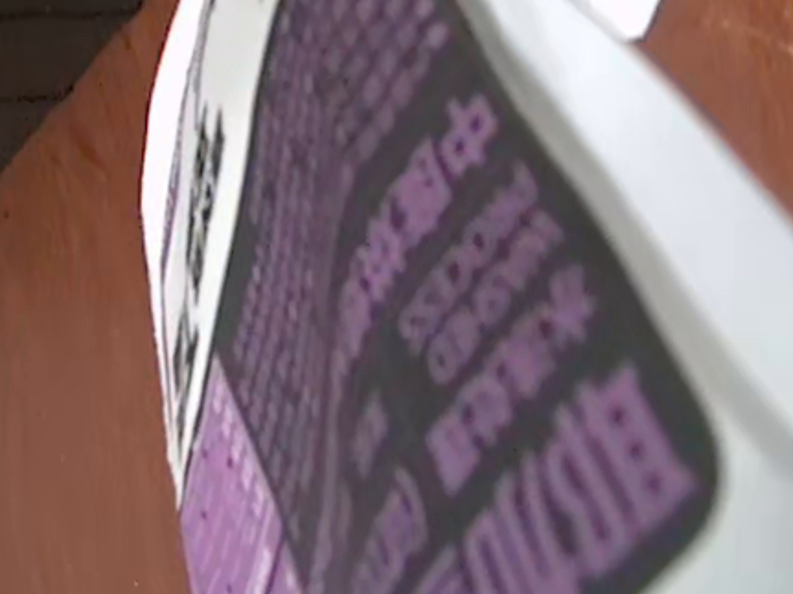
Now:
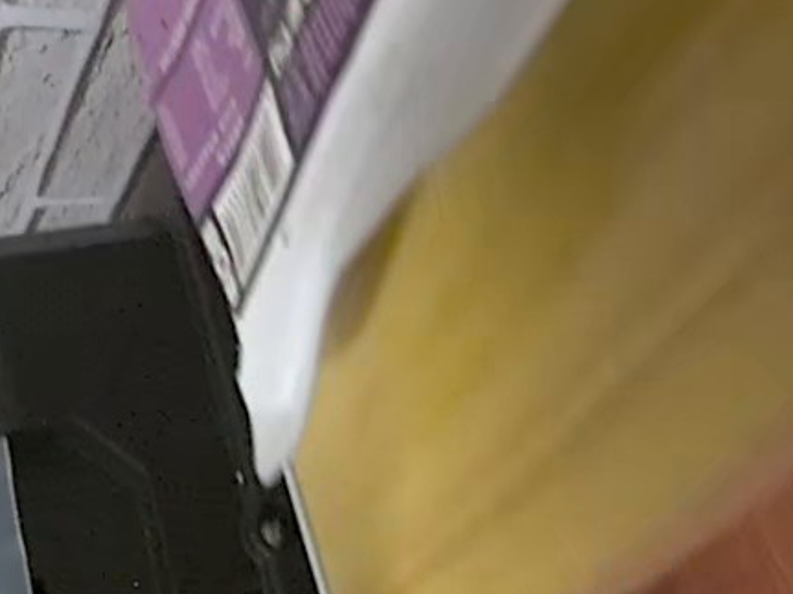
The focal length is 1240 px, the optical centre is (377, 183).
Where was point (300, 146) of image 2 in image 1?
out of view
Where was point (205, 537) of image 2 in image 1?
out of view
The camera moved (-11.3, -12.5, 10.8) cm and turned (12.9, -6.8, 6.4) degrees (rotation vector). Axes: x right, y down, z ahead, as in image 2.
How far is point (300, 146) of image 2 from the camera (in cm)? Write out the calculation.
Same point in image 1: out of view, so can't triangulate
Depth by eye ~ 14.0 cm
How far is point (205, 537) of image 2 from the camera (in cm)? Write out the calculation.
Same point in image 1: out of view, so can't triangulate
Depth by eye ~ 30.2 cm
